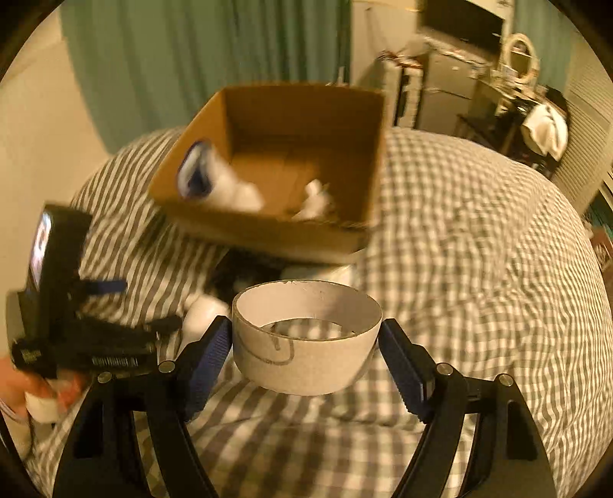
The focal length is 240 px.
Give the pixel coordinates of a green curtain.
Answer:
(207, 50)

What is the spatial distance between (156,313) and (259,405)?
16.7 cm

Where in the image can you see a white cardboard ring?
(306,337)

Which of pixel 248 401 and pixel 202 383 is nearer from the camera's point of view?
pixel 202 383

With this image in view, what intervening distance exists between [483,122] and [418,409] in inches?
72.51

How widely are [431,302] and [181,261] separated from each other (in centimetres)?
29.9

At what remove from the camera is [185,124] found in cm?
108.5

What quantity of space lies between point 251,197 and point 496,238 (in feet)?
1.01

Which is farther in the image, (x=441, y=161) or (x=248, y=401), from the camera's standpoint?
(x=441, y=161)

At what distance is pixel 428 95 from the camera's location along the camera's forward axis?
48.53 inches

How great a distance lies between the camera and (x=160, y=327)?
0.521 feet

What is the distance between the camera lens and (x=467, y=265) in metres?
0.22

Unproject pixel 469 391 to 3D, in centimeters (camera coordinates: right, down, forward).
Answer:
(5.8, 4.8, 5.9)

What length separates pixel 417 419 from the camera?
0.14 meters

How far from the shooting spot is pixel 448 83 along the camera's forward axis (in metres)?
1.11

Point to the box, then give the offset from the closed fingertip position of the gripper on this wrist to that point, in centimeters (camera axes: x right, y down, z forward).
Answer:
[276,226], offset (-2.4, -6.1, 5.4)

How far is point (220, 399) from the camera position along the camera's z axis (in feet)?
0.48

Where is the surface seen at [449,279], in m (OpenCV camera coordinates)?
(0.154, 0.024, 0.221)

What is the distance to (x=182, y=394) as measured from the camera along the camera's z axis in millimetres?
62

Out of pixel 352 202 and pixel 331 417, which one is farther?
pixel 352 202
